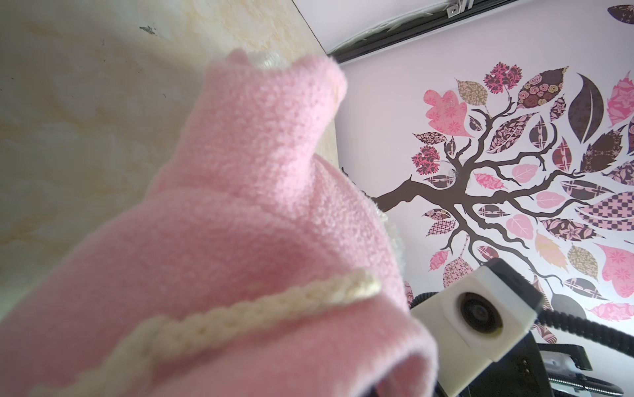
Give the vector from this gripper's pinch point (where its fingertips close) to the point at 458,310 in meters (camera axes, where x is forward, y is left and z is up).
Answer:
(0.035, -0.082, -0.015)

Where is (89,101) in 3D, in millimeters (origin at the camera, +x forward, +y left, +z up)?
(173, 181, 63)

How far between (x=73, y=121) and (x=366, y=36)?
0.819 metres

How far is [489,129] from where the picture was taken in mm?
637

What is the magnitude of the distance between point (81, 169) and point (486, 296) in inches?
10.92

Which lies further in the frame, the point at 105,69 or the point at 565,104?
the point at 565,104

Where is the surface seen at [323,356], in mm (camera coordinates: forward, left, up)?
(56, -1, -39)

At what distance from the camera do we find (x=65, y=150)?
0.158 metres

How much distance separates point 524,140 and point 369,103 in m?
0.450

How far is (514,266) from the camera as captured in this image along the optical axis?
0.605 m

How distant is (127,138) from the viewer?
19.3 cm

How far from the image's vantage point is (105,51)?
185 millimetres

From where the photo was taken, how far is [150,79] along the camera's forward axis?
21.5 cm

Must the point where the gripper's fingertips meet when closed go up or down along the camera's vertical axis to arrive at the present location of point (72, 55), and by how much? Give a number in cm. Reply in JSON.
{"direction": "up", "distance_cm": 14.4}

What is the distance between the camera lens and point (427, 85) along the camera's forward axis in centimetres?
70.6

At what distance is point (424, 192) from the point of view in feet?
2.294

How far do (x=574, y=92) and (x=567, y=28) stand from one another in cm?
16.1

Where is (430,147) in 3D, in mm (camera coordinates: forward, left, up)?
(697, -346, 120)

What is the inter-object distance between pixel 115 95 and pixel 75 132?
4.4 cm

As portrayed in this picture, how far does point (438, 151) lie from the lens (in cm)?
68.7

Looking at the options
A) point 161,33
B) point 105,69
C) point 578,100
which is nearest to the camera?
point 105,69

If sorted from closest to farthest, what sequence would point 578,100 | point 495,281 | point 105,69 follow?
point 495,281 < point 105,69 < point 578,100

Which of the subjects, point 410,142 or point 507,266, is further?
point 410,142

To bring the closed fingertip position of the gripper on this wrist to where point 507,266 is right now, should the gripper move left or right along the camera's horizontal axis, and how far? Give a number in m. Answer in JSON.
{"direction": "right", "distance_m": 0.107}

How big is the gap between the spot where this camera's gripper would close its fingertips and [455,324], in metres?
0.091

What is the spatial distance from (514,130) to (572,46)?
22.6 centimetres

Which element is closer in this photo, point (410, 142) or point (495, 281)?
point (495, 281)
